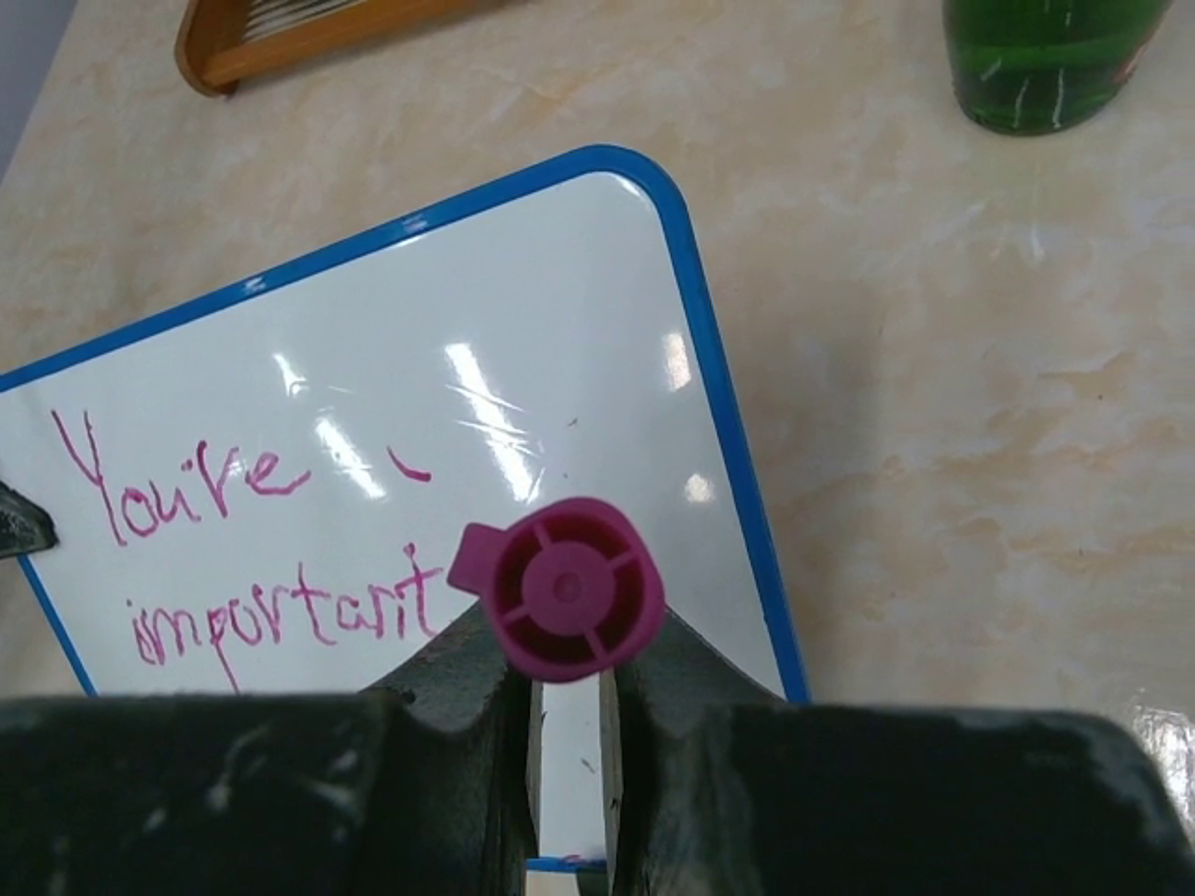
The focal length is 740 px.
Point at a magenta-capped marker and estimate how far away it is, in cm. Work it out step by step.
Position in the image: (566, 583)
Edge pixels: (487, 617), (648, 552)
Size in pixels = √((648 − 487)² + (617 − 552)²) = 174 px
Actual size ≈ 1.8 cm
Depth = focal length × actual size ÷ size in pixels = 740 × 1.8 ÷ 174 = 7.7 cm
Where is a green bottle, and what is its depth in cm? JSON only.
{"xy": [1039, 66], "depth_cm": 24.5}
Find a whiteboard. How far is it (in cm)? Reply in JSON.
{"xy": [264, 462], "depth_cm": 23.3}
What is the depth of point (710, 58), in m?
0.350
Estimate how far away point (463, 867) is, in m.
0.057
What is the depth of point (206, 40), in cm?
49.8
